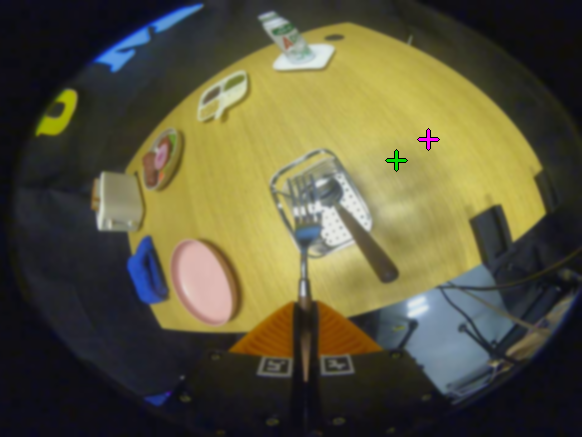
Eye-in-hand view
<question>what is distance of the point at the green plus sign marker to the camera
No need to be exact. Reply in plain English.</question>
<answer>It's about 24 centimetres away.</answer>
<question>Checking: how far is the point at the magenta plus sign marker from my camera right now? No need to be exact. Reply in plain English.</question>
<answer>That's 22 centimetres.</answer>
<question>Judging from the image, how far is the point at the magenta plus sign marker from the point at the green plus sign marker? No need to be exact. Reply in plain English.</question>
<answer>About 7 centimetres apart.</answer>
